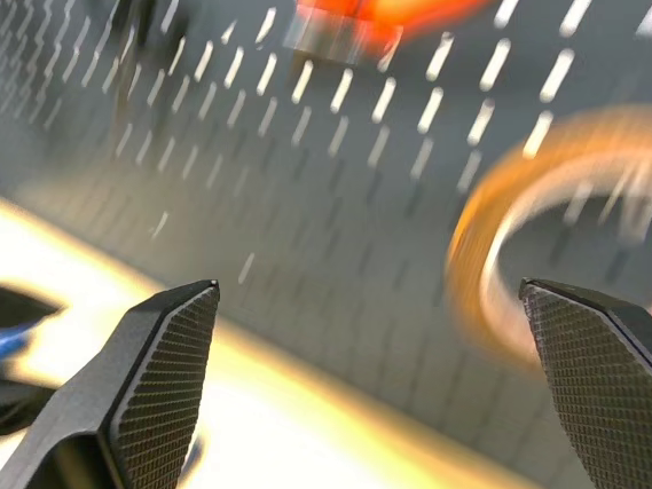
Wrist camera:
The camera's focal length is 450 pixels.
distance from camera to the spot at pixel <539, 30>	17.0cm
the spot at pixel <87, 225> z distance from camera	44.0cm
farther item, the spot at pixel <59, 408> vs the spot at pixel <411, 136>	The spot at pixel <411, 136>
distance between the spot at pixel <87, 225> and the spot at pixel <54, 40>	17.5cm
